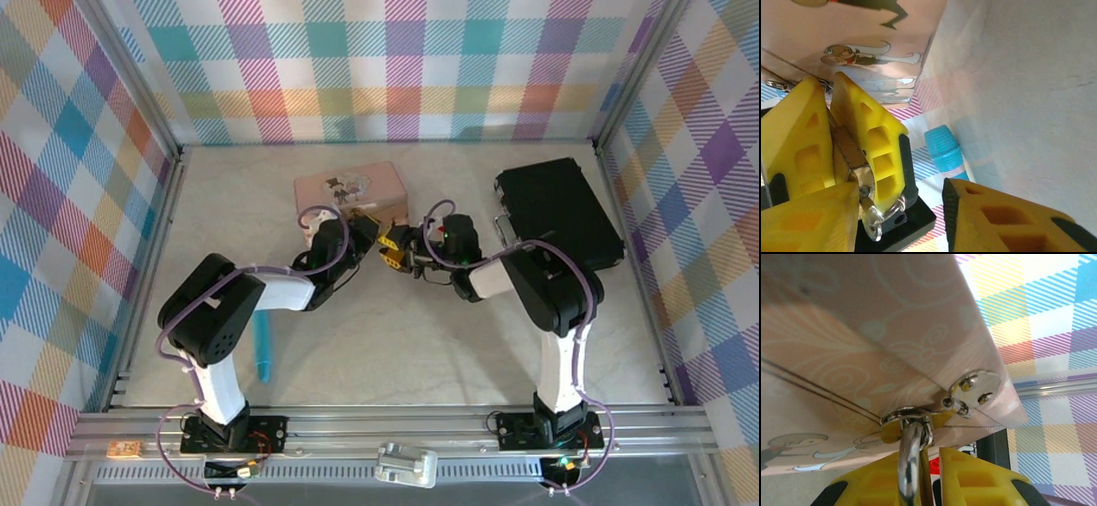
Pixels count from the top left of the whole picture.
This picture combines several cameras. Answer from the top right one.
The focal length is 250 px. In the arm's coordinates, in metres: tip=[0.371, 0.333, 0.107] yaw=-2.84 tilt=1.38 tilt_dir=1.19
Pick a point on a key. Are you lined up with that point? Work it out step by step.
Key: at (868, 196)
Going straight down, the gripper lands at: (900, 193)
Error right in the image ≈ -0.002 m
Error up in the image ≈ -0.004 m
Image right, in the arm's axes = (cos(yaw), sin(yaw)) = (cos(-2.84), sin(-2.84)) = (-0.955, -0.297)
Image up, in the arm's axes = (-sin(yaw), cos(yaw)) = (0.297, -0.955)
Move = error right × image right + error up × image up = -0.002 × (-0.955, -0.297) + (-0.004) × (0.297, -0.955) = (0.001, 0.004) m
Goal = tip + move = (0.371, 0.333) + (0.001, 0.004) = (0.372, 0.337) m
Distance to move = √(0.001² + 0.004²) = 0.004 m
Lined up (within 0.02 m)? 0.004 < 0.02, so yes
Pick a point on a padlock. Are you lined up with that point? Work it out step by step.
Padlock: at (848, 152)
Going straight down, the gripper lands at: (900, 193)
Error right in the image ≈ -0.020 m
Error up in the image ≈ 0.002 m
Image right, in the arm's axes = (cos(yaw), sin(yaw)) = (cos(-2.84), sin(-2.84)) = (-0.955, -0.297)
Image up, in the arm's axes = (-sin(yaw), cos(yaw)) = (0.297, -0.955)
Move = error right × image right + error up × image up = -0.020 × (-0.955, -0.297) + 0.002 × (0.297, -0.955) = (0.020, 0.004) m
Goal = tip + move = (0.371, 0.333) + (0.020, 0.004) = (0.391, 0.337) m
Distance to move = √(0.020² + 0.004²) = 0.02040 m
Lined up (within 0.02 m)? 0.02040 ≥ 0.02, so no
